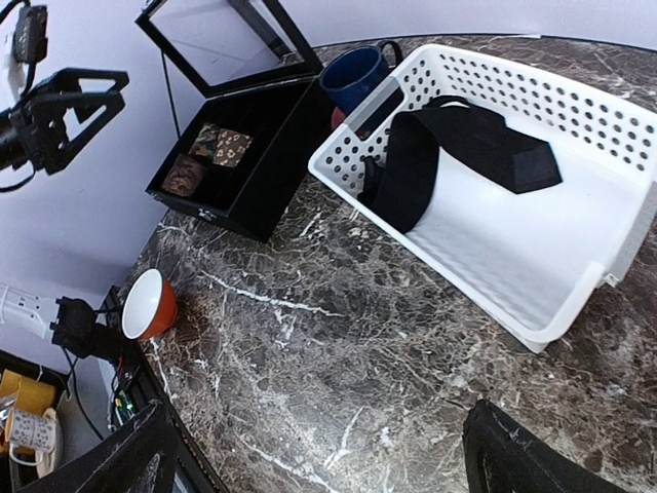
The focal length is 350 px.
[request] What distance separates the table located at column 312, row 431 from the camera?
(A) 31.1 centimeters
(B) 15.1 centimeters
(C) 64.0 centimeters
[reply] (A) 31.1 centimeters
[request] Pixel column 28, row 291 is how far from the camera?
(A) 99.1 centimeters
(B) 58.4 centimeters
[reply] (B) 58.4 centimeters
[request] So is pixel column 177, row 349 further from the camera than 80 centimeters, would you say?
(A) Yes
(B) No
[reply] (B) No
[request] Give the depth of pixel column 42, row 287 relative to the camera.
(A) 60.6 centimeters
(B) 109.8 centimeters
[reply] (A) 60.6 centimeters
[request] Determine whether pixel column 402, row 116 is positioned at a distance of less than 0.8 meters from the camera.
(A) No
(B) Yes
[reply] (B) Yes
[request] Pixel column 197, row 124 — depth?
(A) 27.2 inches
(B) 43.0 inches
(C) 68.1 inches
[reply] (A) 27.2 inches
